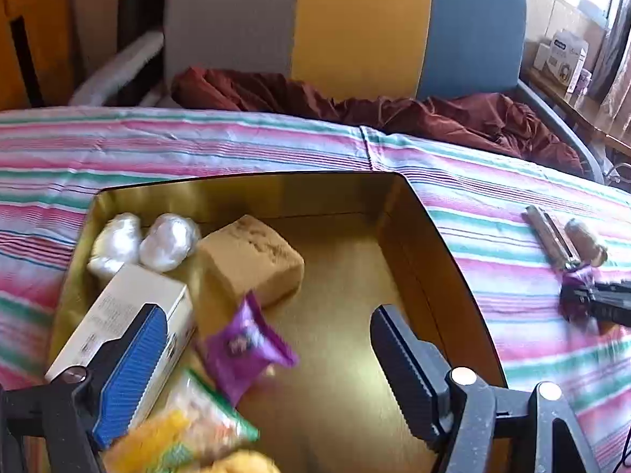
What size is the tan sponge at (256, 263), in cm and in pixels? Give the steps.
Actual span ≈ 6.8 cm
Edge pixels: (230, 225), (280, 297)
Apparent span = √((280 − 230)² + (297 − 225)²) = 88 px
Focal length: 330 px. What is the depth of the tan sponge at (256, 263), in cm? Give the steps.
Distance from the camera = focal length × actual span / apparent span = 330 × 6.8 / 88 = 25.5 cm
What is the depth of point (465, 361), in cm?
19.0
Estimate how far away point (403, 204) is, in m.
0.28
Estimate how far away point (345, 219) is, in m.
0.31
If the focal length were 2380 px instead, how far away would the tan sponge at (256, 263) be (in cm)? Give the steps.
Distance from the camera = focal length × actual span / apparent span = 2380 × 6.8 / 88 = 183.9 cm
